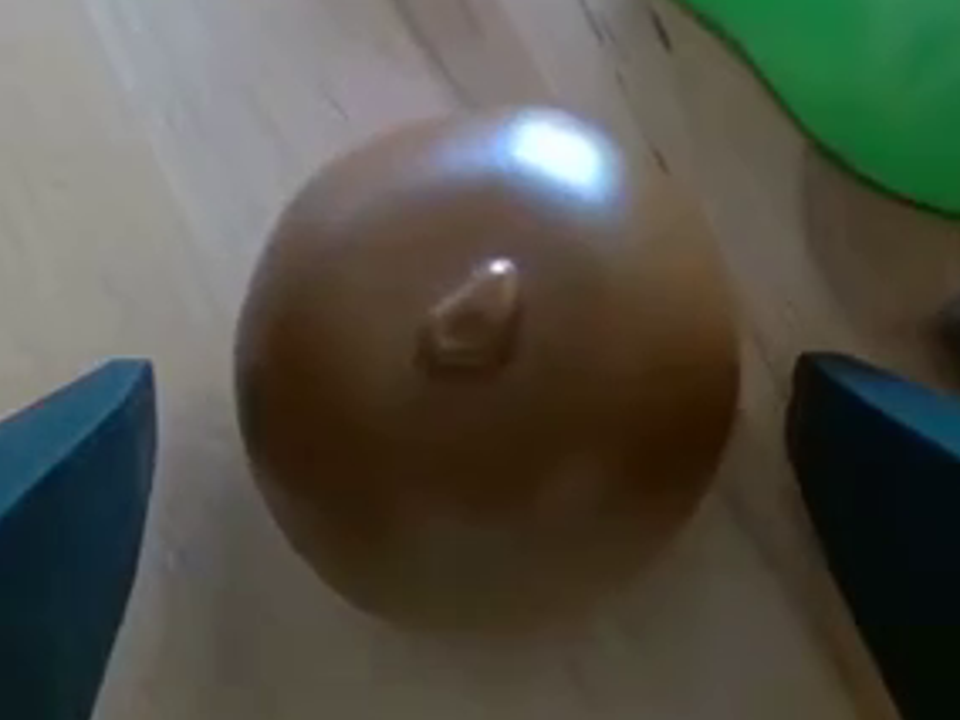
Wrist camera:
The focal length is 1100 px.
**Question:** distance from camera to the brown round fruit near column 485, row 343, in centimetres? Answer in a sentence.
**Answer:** The camera sees the brown round fruit near column 485, row 343 at a depth of 8.4 cm.

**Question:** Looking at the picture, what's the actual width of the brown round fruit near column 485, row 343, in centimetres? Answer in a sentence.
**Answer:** The width across the brown round fruit near column 485, row 343 works out to 4.3 cm.

